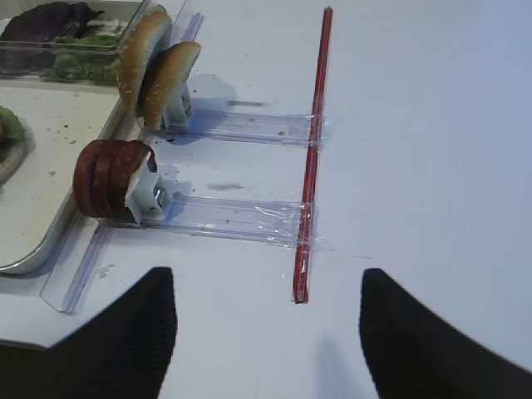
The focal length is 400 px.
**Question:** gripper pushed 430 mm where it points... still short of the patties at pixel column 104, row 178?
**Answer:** No.

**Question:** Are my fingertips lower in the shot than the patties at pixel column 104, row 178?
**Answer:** Yes.

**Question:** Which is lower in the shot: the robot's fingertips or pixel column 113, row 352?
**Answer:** Pixel column 113, row 352.

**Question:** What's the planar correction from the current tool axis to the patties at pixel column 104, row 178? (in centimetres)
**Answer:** Left by 12.0 cm, down by 3.0 cm.

